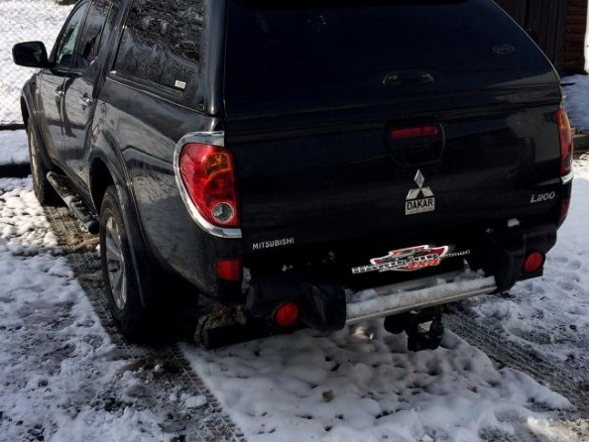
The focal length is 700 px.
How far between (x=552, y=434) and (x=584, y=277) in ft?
6.67

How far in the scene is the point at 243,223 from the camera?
9.49ft

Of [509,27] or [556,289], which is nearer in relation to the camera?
[509,27]

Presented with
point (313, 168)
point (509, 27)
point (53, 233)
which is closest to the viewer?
point (313, 168)

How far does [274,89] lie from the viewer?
2.95m

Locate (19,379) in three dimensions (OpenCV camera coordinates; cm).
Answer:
(-149, 85, 387)

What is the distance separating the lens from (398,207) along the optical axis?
10.3 feet

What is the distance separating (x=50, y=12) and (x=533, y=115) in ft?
94.3

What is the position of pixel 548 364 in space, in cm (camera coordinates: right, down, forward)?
(142, 79, 394)

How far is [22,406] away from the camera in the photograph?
3.61m

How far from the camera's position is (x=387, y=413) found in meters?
3.49

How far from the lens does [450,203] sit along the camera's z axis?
3234 mm

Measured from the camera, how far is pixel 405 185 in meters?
3.11

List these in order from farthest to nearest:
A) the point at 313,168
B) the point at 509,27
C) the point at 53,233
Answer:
the point at 53,233
the point at 509,27
the point at 313,168

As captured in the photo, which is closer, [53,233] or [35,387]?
[35,387]

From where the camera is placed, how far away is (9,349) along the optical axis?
4.20 meters

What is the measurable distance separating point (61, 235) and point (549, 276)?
4.04m

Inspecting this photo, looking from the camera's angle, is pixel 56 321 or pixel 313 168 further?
pixel 56 321

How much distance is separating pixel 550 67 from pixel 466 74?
20.0 inches

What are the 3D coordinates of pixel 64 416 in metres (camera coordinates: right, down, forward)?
(-1.13, 0.96, 3.51)

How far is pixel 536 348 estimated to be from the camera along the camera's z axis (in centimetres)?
412

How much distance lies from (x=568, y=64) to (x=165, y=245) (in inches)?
493

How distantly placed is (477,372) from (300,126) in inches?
71.0
